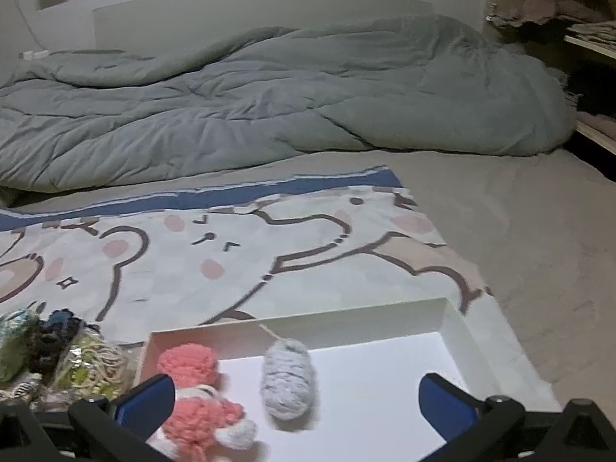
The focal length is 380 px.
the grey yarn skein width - 50 millimeters
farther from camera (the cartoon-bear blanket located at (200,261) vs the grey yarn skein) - The cartoon-bear blanket
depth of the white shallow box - 375 millimeters
